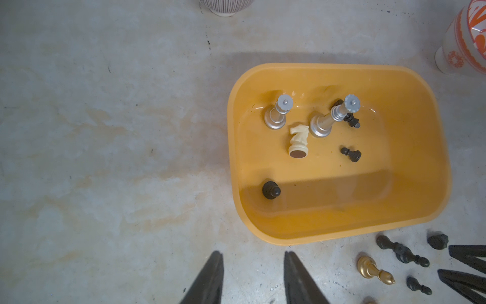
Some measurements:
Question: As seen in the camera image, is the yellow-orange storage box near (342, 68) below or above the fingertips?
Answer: Above

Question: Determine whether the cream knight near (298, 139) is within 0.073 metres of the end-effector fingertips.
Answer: No

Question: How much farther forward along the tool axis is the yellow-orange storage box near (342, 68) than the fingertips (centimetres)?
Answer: About 13.8 centimetres

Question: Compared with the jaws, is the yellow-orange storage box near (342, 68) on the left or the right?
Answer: Right

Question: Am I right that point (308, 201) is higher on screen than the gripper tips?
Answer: Yes

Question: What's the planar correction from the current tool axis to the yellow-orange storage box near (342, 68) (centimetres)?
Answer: 10.0 centimetres to the right; 8.7 centimetres up

